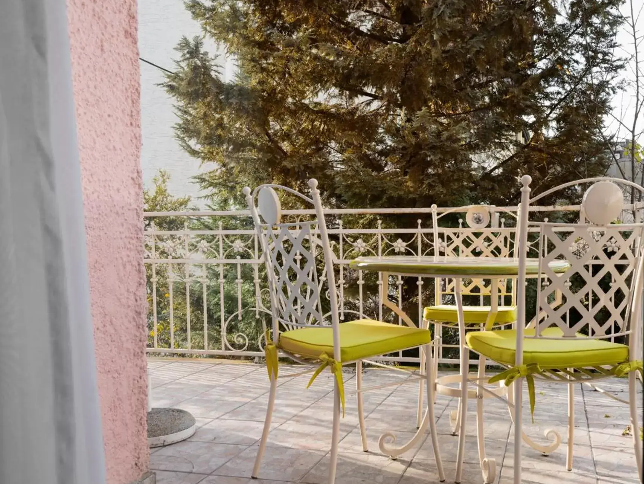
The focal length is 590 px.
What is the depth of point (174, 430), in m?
2.732
